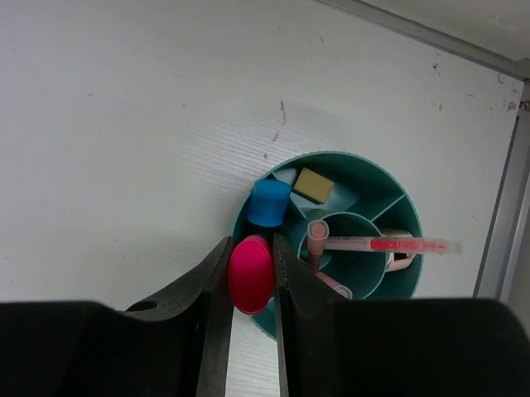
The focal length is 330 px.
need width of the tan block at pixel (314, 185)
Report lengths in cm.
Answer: My estimate is 3.2 cm.
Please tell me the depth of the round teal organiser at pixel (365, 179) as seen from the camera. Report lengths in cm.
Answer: About 27.4 cm.
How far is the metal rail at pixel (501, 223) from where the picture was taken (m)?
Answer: Around 0.382 m.
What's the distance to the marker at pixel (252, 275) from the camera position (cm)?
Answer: 12.3 cm, roughly.
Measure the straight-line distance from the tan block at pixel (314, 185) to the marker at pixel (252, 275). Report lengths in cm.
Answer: Around 17.6 cm.
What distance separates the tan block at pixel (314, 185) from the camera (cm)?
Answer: About 28.8 cm from the camera.
